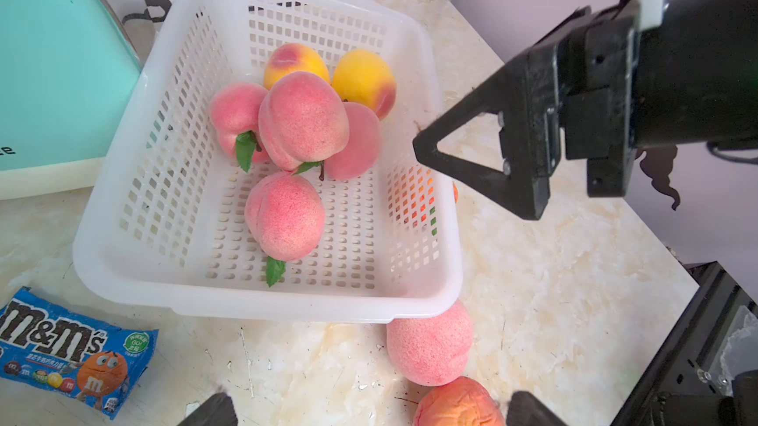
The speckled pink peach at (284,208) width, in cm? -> 6.6 cm
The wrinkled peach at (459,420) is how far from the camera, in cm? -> 23.5 cm
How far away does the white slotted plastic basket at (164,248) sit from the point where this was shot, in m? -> 0.240 m
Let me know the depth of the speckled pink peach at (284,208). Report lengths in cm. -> 24.5 cm
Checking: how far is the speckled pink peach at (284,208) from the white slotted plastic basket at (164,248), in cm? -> 10.1 cm
